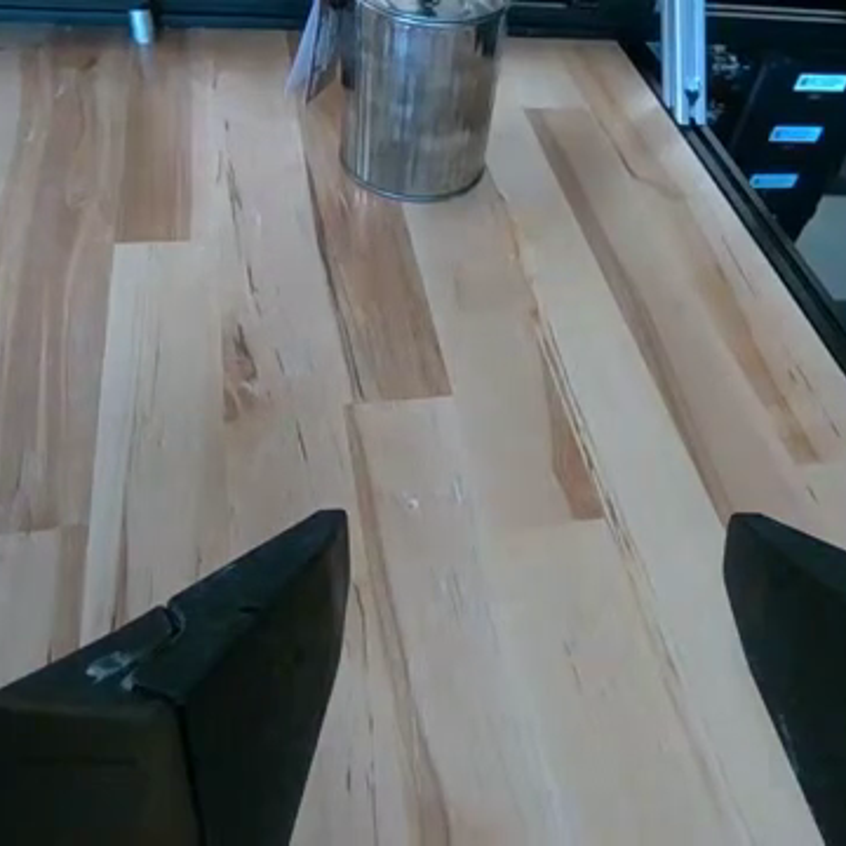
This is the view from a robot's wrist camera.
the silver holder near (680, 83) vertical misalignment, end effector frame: Up: 9.7 cm
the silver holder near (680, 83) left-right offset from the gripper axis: Right: 11.8 cm
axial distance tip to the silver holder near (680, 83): 42.2 cm
